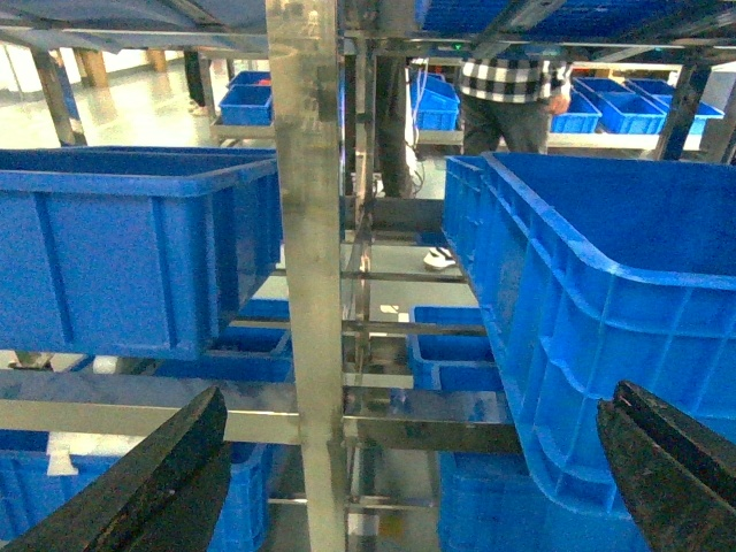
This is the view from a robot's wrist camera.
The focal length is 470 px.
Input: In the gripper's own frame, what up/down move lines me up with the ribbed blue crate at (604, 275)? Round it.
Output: Go 5 centimeters down.
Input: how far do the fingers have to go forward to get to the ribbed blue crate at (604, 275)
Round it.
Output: Approximately 13 centimeters.
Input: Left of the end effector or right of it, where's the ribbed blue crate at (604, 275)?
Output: That's right.
